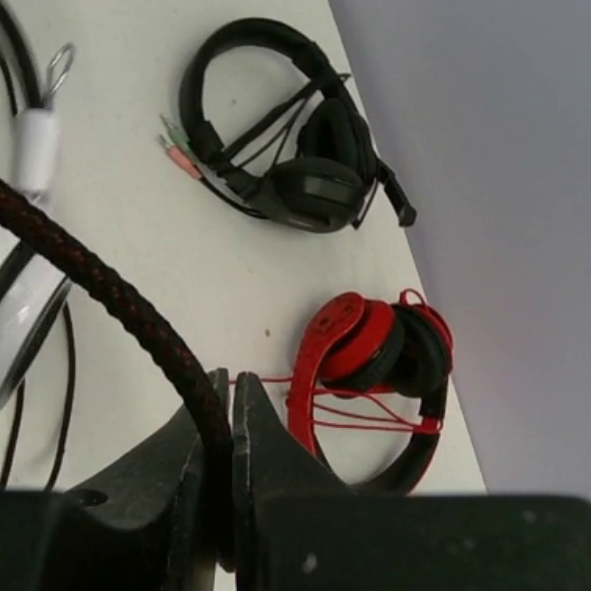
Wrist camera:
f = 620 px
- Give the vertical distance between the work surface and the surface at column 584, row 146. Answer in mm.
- Its height is 196 millimeters.
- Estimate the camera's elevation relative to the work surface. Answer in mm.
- The camera is at 424 millimeters.
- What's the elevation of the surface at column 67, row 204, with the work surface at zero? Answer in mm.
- Its height is 0 millimeters.
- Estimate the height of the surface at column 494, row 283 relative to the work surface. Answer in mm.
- It's 78 millimeters up.
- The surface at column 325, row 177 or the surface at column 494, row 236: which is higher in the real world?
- The surface at column 494, row 236 is higher.
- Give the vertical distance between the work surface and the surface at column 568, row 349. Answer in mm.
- It's 132 millimeters up.
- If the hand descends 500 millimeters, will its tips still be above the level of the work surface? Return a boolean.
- false
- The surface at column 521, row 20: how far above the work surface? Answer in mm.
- It's 177 millimeters up.
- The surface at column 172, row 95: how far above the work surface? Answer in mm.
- Its height is 0 millimeters.
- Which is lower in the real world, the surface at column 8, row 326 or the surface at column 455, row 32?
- The surface at column 455, row 32 is lower.
